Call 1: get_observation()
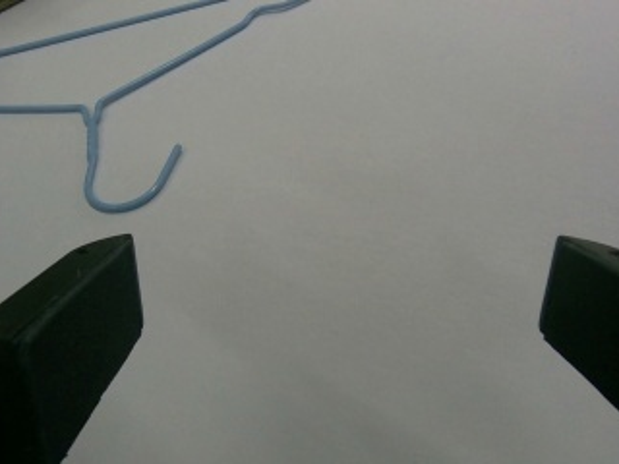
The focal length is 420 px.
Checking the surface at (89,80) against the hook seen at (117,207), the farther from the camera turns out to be the surface at (89,80).
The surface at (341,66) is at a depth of 0.291 m.
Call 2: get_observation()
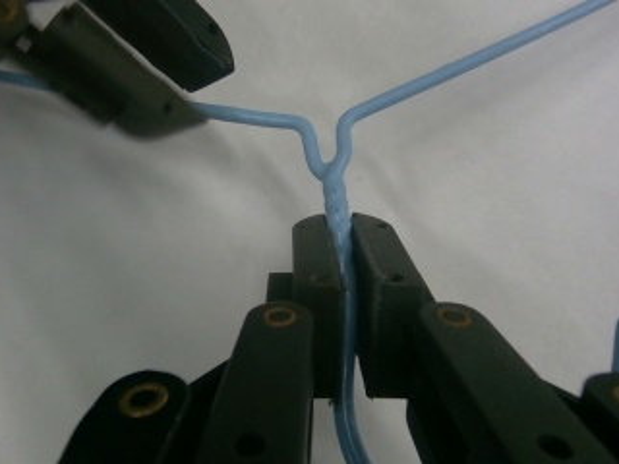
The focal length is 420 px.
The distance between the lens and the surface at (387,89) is 0.154 m.
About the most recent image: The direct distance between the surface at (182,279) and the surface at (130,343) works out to 0.026 m.
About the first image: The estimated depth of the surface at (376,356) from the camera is 0.181 m.
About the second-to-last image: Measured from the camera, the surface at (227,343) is 0.188 m away.
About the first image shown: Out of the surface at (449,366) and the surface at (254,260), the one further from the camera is the surface at (254,260).
